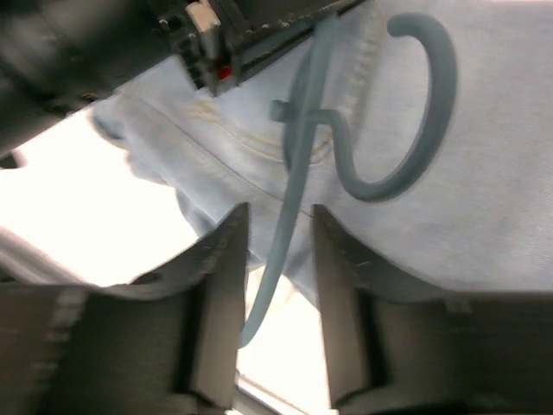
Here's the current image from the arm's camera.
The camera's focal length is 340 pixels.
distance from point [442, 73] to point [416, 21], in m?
The vector from point [442, 73] to point [416, 21] has a length of 0.05 m.
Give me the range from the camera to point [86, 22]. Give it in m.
Looking through the camera, point [86, 22] is about 0.14 m away.
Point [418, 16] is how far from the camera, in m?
Judging by eye, point [418, 16] is 0.27 m from the camera.
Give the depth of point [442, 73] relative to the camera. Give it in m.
The z-distance from the camera to point [442, 73] is 0.26 m.
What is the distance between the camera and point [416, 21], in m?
Measured from the camera, point [416, 21] is 0.27 m away.
